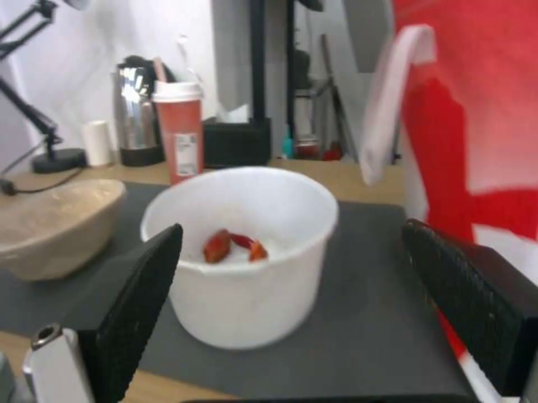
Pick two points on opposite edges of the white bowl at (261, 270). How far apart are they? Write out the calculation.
Real size ≈ 23.0 cm
Edges: (216, 170), (289, 333)
Size in pixels = sqrt((289 - 216)^2 + (333 - 170)^2) = 179 px
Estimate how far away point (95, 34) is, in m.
0.907
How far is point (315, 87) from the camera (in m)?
2.143
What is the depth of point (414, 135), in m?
0.255
